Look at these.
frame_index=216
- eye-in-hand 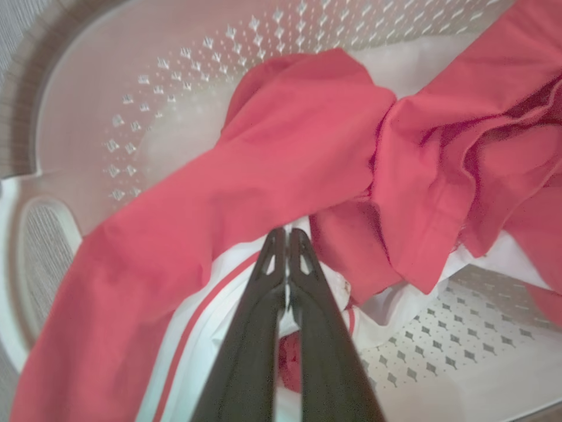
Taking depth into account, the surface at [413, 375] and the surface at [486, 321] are seven centimetres apart.
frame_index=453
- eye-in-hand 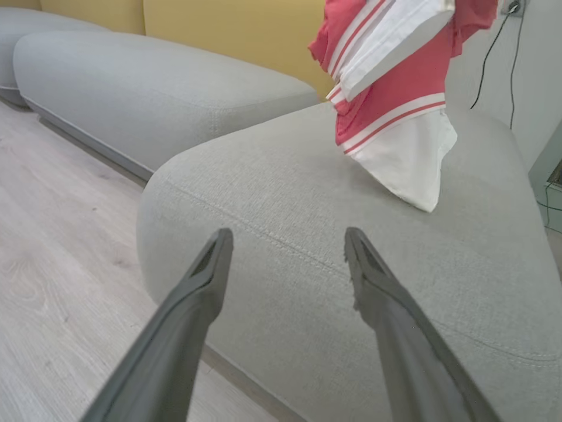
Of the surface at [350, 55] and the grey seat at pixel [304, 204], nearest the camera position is the surface at [350, 55].
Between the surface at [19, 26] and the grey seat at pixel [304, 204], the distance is one hundred fifty-eight centimetres.
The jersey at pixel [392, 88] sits twenty-nine centimetres from the camera.
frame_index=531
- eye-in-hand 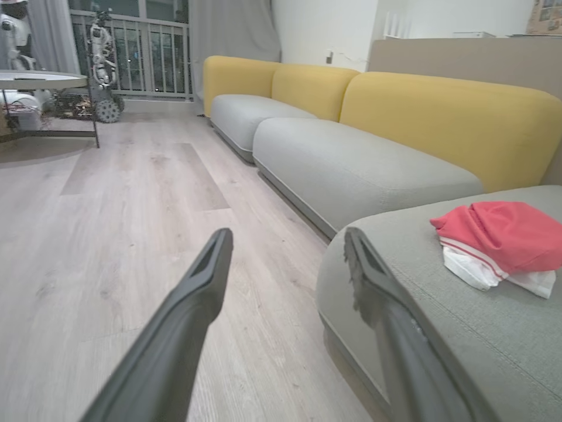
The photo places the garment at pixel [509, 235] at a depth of forty-one centimetres.
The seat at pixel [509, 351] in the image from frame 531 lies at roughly thirty-six centimetres from the camera.
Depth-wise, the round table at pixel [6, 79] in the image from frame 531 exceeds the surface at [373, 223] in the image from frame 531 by eighty-five centimetres.
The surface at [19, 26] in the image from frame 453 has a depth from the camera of one hundred fifteen centimetres.
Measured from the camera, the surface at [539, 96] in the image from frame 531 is ninety-five centimetres away.
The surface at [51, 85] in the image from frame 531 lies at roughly one hundred fifty-nine centimetres from the camera.
